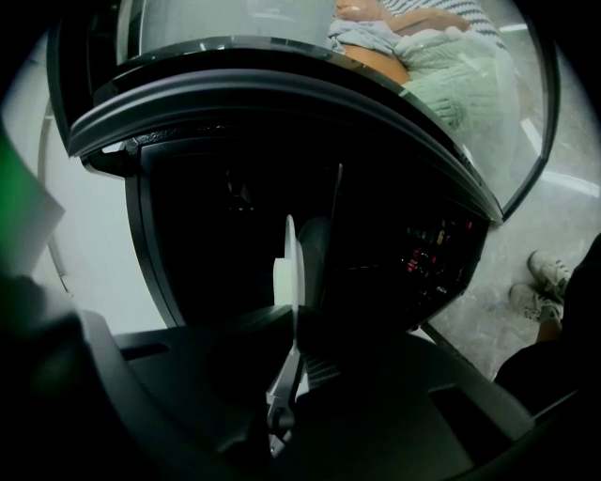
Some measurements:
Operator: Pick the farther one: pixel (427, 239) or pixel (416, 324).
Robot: Farther: pixel (427, 239)
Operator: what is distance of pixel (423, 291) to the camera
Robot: It's 395 millimeters away.
